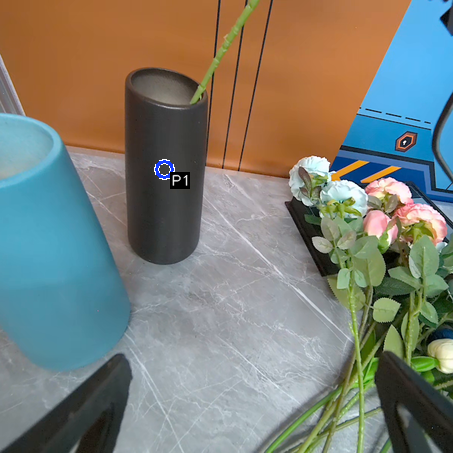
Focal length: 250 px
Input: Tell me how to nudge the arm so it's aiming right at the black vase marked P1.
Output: Left: 9.0 centimetres, then up: 1.8 centimetres
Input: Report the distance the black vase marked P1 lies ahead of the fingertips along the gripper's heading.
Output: Approx. 18.5 centimetres
